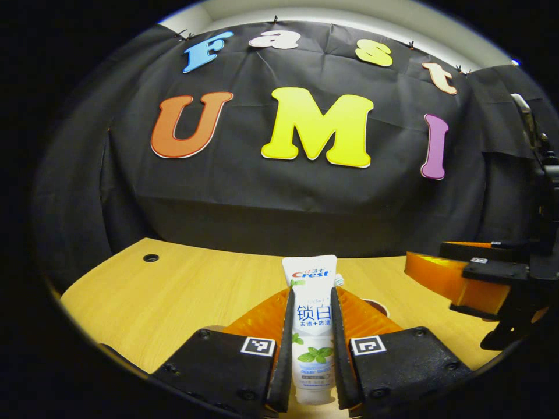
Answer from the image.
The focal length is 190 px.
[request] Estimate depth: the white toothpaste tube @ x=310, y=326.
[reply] approximately 3.5 in
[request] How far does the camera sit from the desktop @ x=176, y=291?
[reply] approximately 13.3 in
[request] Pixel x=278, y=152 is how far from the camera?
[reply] approximately 22.0 in
